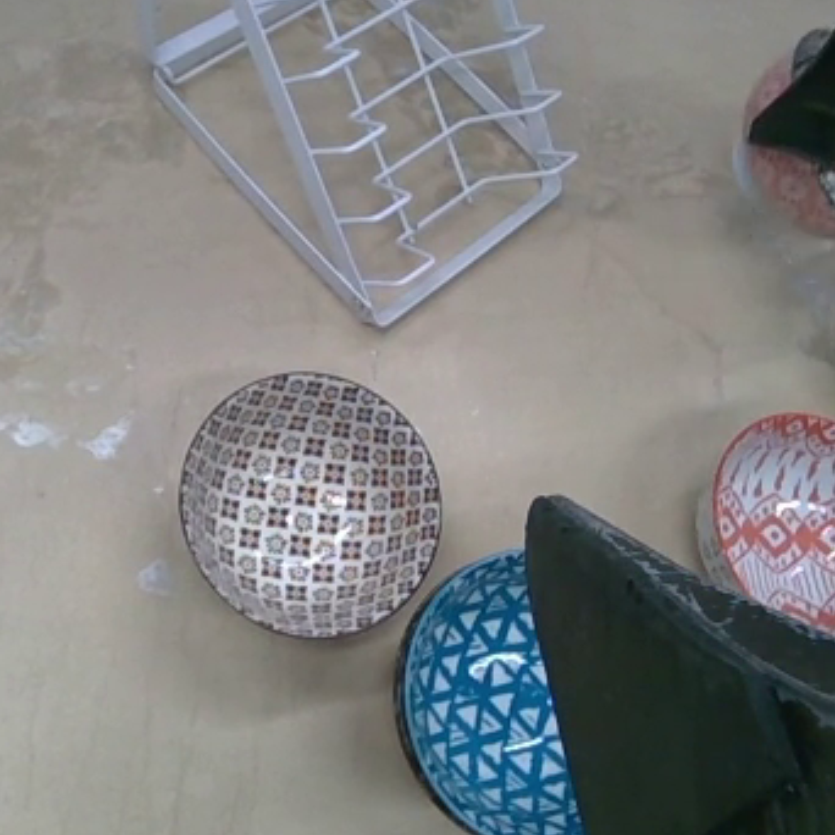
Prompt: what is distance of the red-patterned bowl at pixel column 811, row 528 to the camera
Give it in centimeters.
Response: 50 cm

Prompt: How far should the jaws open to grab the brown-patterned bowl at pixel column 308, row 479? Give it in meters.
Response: 0.11 m

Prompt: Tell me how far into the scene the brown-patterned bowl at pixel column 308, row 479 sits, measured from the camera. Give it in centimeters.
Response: 46 cm

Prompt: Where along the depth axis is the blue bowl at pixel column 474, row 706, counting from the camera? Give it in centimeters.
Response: 42 cm

